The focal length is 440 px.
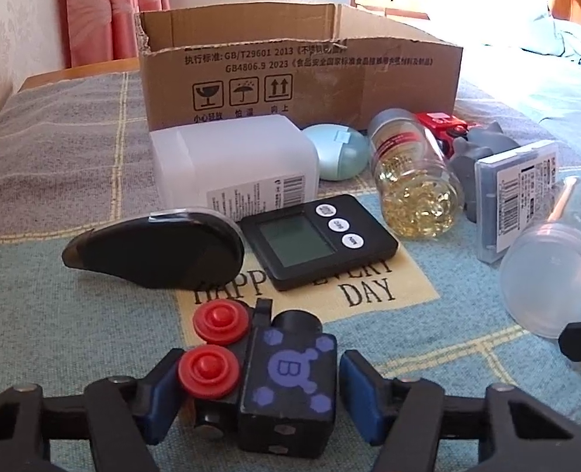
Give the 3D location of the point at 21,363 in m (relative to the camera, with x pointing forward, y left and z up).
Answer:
(0.153, 0.113, -0.053)

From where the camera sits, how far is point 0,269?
0.196 m

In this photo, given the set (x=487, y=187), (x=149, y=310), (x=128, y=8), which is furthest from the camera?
(x=128, y=8)

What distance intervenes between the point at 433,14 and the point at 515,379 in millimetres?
1531

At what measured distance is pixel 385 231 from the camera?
0.733 ft

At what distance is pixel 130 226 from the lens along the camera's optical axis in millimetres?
178

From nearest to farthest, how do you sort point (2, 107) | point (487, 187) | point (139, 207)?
point (487, 187)
point (139, 207)
point (2, 107)

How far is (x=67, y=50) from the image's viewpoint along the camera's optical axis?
0.846 m

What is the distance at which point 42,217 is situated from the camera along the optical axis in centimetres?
23.4

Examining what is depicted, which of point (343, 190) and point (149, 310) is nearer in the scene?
point (149, 310)

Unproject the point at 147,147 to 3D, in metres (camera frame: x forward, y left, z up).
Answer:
(0.302, 0.104, 0.065)

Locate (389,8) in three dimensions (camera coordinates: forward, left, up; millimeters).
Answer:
(1362, -357, 802)

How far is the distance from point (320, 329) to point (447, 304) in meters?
0.082

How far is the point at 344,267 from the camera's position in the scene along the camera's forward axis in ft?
0.676

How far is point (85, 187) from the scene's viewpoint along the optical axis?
0.260 m

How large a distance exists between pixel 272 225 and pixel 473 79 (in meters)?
0.903

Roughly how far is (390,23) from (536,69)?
39.76 inches

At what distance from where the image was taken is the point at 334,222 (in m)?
0.227

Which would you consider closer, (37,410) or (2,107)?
(37,410)

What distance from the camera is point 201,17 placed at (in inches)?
17.83

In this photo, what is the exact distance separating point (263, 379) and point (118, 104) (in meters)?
0.330

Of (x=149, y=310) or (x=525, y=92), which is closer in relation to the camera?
(x=149, y=310)

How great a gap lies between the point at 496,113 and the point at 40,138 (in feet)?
1.434
